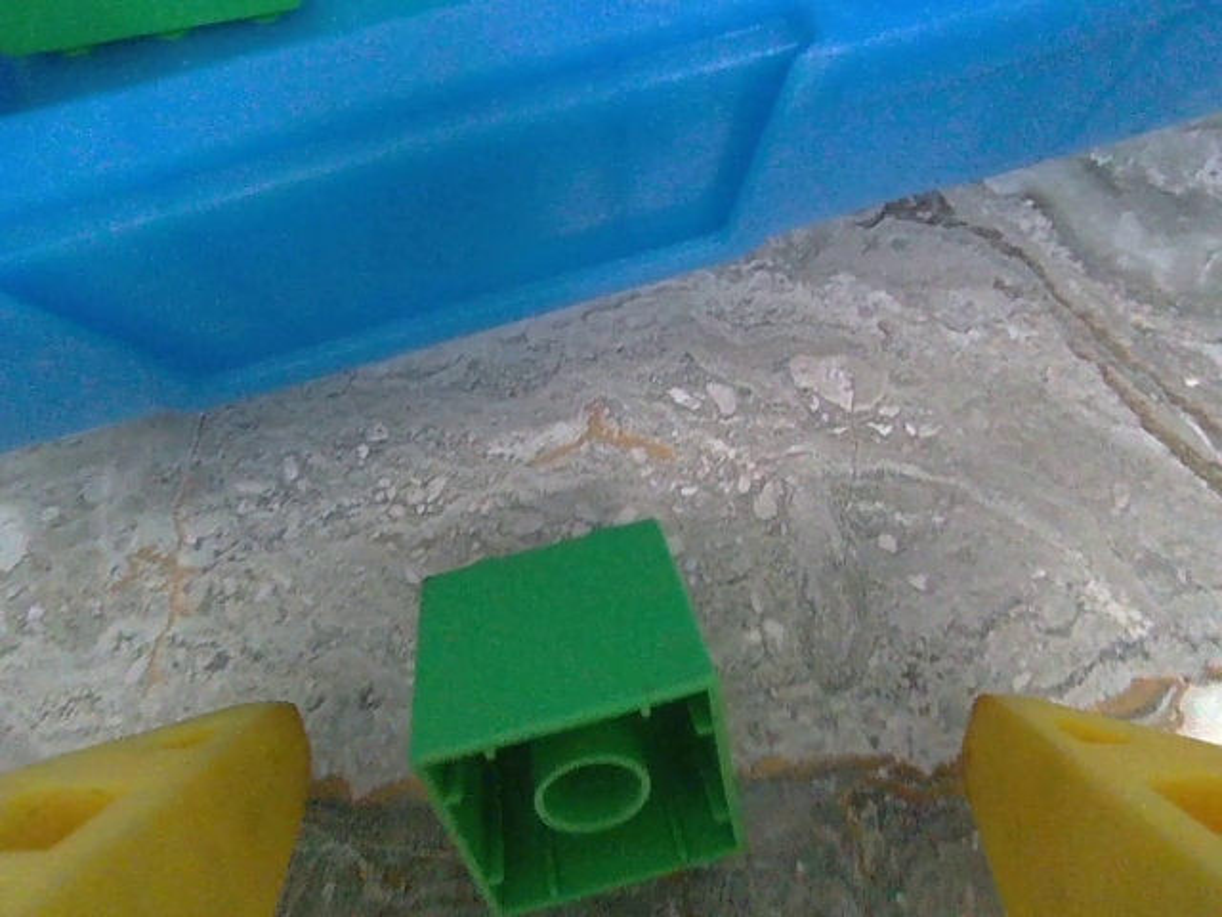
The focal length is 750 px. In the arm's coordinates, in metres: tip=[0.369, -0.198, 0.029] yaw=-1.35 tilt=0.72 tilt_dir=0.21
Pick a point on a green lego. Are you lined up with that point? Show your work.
Green lego: at (575, 709)
Going straight down, the gripper lands at: (630, 741)
Error right in the image ≈ -0.005 m
Error up in the image ≈ 0.004 m
Image right, in the arm's axes = (cos(yaw), sin(yaw)) = (cos(-1.35), sin(-1.35)) = (0.219, -0.976)
Image up, in the arm's axes = (-sin(yaw), cos(yaw)) = (0.976, 0.219)
Move = error right × image right + error up × image up = -0.005 × (0.219, -0.976) + 0.004 × (0.976, 0.219) = (0.003, 0.006) m
Goal = tip + move = (0.369, -0.198) + (0.003, 0.006) = (0.372, -0.192) m
Distance to move = √(0.003² + 0.006²) = 0.007 m
Lined up (within 0.02 m)? 0.007 < 0.02, so yes
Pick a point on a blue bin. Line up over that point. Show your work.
Blue bin: at (478, 172)
Going straight down, the gripper lands at: (630, 741)
Error right in the image ≈ -0.015 m
Error up in the image ≈ 0.054 m
Image right, in the arm's axes = (cos(yaw), sin(yaw)) = (cos(-1.35), sin(-1.35)) = (0.219, -0.976)
Image up, in the arm's axes = (-sin(yaw), cos(yaw)) = (0.976, 0.219)
Move = error right × image right + error up × image up = -0.015 × (0.219, -0.976) + 0.054 × (0.976, 0.219) = (0.049, 0.026) m
Goal = tip + move = (0.369, -0.198) + (0.049, 0.026) = (0.418, -0.172) m
Distance to move = √(0.049² + 0.026²) = 0.055 m
Lined up already (within 0.02 m)? 0.055 ≥ 0.02, so no
